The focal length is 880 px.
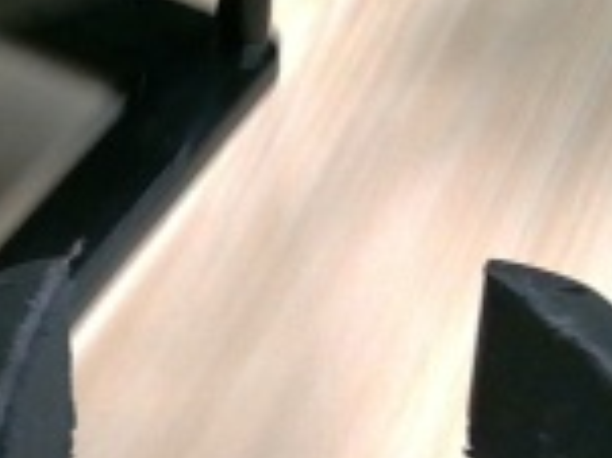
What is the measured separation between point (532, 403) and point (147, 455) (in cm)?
14.3

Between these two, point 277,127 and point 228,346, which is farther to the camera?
point 277,127

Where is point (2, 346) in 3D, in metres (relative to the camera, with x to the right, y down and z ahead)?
(-0.028, 0.011, 0.077)

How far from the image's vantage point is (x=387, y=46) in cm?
31.2

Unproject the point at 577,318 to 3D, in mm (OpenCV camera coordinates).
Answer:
(26, 9, 88)

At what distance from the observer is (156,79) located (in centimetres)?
27.9

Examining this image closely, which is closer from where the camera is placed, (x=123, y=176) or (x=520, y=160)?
(x=123, y=176)

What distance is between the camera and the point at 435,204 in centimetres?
27.1

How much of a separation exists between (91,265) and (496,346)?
0.158 metres

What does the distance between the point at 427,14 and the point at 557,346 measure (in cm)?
25.4

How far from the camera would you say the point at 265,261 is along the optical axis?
253 mm

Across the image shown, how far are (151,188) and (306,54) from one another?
0.279ft

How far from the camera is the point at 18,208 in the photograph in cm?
25.7

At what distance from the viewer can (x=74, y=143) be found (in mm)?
274

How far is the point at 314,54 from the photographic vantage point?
12.11 inches

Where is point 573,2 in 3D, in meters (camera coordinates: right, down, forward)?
(0.095, -0.081, 0.334)

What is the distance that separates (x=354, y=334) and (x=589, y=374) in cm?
16.1

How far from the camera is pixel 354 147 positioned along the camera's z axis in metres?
0.282

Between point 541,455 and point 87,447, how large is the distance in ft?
0.493

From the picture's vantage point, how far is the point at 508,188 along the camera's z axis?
27.7cm
